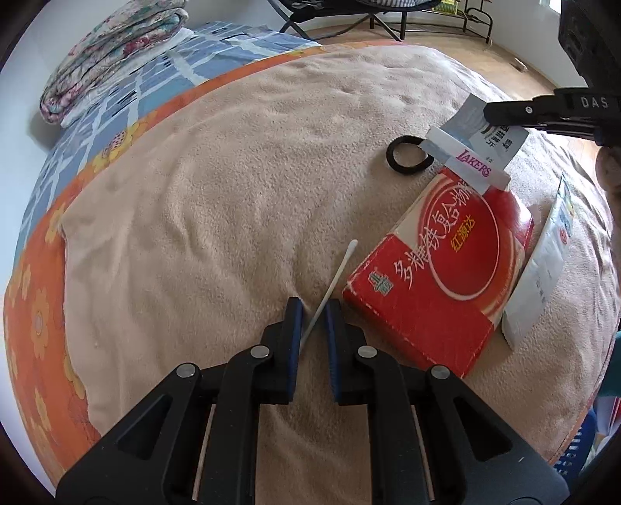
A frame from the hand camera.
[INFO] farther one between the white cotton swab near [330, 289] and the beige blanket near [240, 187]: the beige blanket
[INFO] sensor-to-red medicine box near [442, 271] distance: 0.107 metres
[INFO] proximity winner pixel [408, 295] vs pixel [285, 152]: pixel [408, 295]
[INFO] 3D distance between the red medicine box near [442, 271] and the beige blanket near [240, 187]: 0.137 metres
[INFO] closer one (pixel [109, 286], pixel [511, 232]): pixel [511, 232]
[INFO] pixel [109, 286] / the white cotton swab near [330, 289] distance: 0.166 metres
